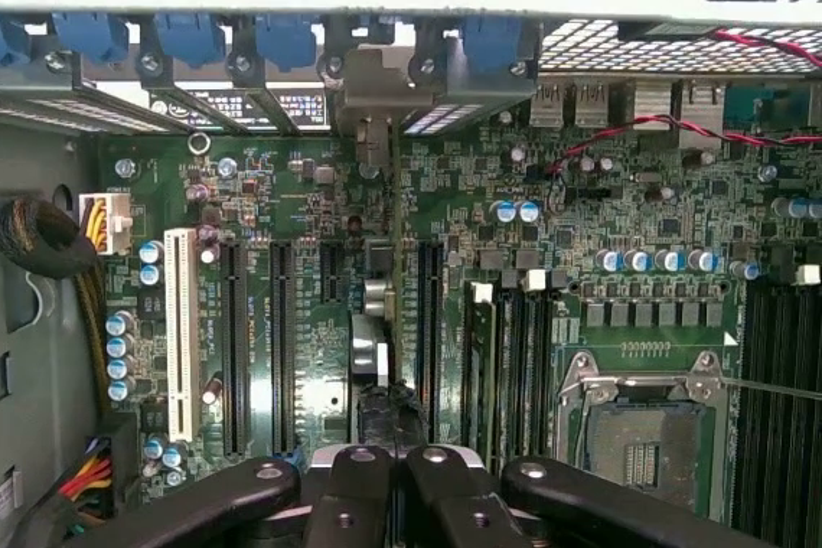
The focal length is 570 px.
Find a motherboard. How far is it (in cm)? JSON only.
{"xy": [544, 313], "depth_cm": 23.7}
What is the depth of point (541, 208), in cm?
23.9
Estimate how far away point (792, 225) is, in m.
0.243
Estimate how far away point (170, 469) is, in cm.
24.1
